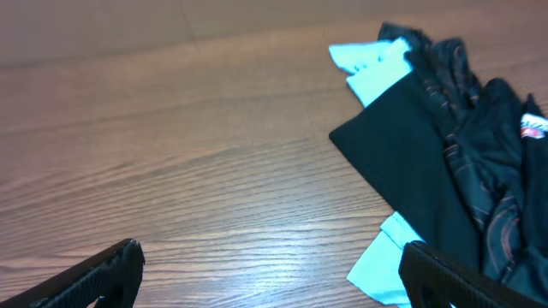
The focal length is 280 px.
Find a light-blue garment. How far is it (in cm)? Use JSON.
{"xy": [375, 64], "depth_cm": 44.5}
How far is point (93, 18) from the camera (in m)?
0.474
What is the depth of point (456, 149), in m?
0.331
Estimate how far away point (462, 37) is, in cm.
48.3
